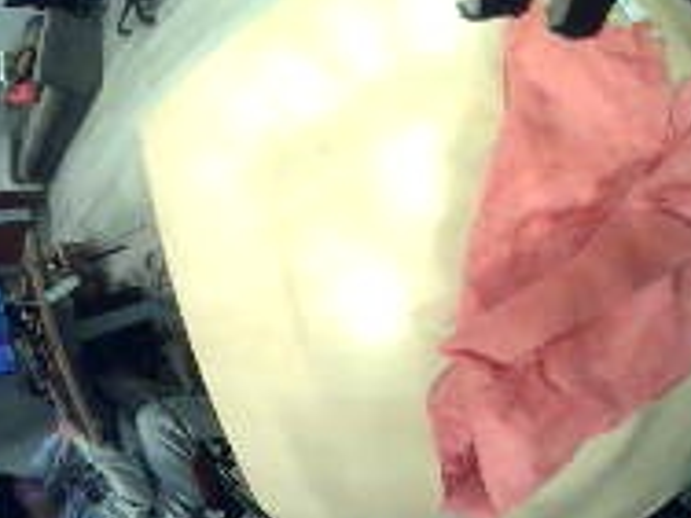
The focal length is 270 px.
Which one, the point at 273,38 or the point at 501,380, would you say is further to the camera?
the point at 273,38

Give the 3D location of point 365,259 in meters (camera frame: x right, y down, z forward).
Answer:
(0.017, 0.000, 0.224)

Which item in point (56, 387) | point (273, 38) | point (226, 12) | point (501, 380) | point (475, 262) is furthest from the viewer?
point (226, 12)

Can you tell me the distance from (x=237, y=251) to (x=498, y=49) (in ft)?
0.96

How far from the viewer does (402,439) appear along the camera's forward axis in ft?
0.78

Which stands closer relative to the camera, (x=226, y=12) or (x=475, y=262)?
(x=475, y=262)

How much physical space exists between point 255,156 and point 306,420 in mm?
282

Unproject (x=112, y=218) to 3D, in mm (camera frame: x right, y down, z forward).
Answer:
(-1705, -292, 1556)

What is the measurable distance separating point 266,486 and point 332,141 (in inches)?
18.15

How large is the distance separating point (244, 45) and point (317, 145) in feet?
0.49

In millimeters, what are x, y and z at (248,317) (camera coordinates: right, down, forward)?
(-102, 64, 277)

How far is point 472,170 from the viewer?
7.34 inches

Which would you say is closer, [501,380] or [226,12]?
[501,380]

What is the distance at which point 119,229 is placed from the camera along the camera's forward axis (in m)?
1.53

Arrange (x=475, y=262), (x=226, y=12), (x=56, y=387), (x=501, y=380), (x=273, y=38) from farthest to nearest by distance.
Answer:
(x=226, y=12)
(x=56, y=387)
(x=273, y=38)
(x=475, y=262)
(x=501, y=380)

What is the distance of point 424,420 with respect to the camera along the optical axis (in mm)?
228

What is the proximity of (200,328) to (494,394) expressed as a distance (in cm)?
31.7

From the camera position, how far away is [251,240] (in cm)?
25.9

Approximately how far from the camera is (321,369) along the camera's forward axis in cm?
25.6

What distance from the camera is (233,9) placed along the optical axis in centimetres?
97.1

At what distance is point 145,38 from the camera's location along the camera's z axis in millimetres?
1197

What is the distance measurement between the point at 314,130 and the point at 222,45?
0.17m

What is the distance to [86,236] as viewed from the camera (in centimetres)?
180.1
